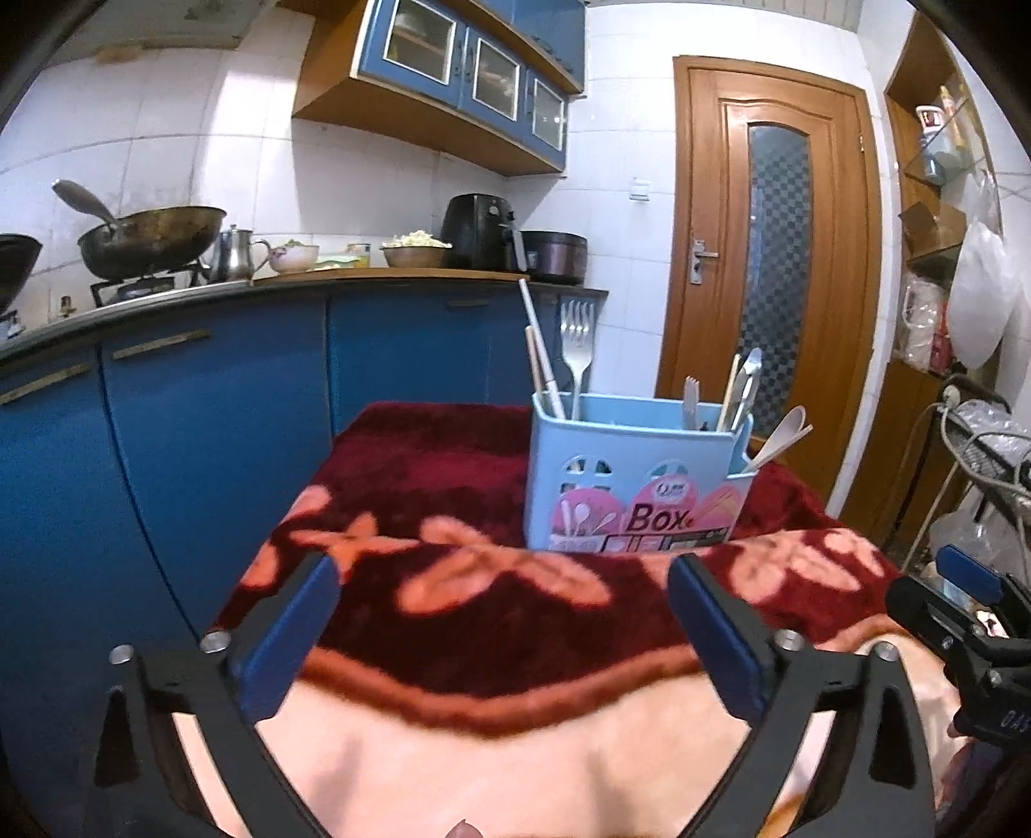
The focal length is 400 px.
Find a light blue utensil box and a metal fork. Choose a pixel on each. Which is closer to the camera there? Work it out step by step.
Light blue utensil box: pixel (620, 478), depth ~ 26.9 cm
Metal fork: pixel (578, 315), depth ~ 30.9 cm
Depths: 26.9 < 30.9
Closer: light blue utensil box
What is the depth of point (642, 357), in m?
1.54
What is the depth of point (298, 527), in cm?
28.9
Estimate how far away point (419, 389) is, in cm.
82.9
